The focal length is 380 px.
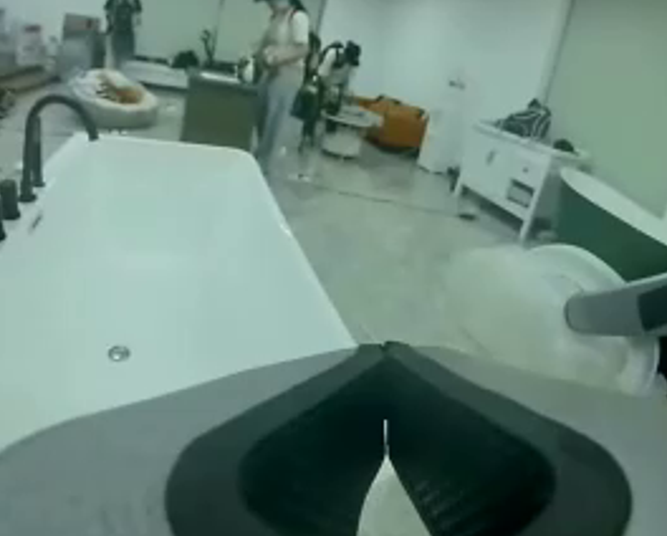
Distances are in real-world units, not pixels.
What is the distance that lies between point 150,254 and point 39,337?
2.422ft

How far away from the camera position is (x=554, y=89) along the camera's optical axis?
118.42 inches

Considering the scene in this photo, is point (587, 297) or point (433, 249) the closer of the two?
point (587, 297)

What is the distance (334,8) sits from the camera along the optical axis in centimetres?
510.4

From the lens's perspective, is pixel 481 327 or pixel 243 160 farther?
pixel 243 160

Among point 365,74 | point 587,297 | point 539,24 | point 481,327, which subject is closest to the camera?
point 587,297

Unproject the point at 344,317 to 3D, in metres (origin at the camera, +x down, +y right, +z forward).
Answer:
(0.219, 0.049, 1.735)

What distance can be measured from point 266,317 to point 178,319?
0.430 metres

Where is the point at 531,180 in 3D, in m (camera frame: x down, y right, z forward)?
(-0.662, 1.636, 2.846)

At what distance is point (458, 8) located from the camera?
3947 mm

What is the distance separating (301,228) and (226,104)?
948mm

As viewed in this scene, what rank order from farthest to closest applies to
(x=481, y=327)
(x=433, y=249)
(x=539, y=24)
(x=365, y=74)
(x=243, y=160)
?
(x=365, y=74) > (x=539, y=24) > (x=433, y=249) > (x=243, y=160) > (x=481, y=327)

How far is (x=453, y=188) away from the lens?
391.3 cm

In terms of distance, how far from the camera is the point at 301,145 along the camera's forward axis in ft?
13.036

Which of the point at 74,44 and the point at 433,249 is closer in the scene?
the point at 433,249

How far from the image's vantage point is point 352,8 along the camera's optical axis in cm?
514.2

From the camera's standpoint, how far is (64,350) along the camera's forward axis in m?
1.007

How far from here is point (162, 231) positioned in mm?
1561

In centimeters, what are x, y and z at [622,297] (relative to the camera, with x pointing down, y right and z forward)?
(2.5, 16.4, 19.1)

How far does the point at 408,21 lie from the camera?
16.025ft

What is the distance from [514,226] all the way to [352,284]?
2.006 meters

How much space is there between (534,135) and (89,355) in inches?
131.70

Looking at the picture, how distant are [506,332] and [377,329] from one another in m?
1.473
